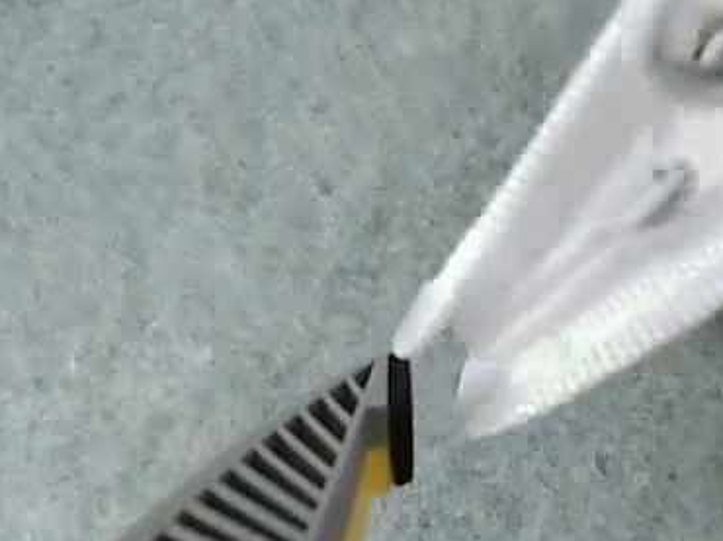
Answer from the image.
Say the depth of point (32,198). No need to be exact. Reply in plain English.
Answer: Estimated at 38 cm.
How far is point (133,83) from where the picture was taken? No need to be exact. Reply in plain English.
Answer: 38 cm.
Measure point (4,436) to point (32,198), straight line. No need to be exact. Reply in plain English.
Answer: Approximately 10 cm.
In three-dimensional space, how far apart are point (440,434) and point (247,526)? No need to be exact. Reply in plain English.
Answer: It's about 20 cm.
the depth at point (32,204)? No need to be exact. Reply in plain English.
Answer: I'd say 38 cm.
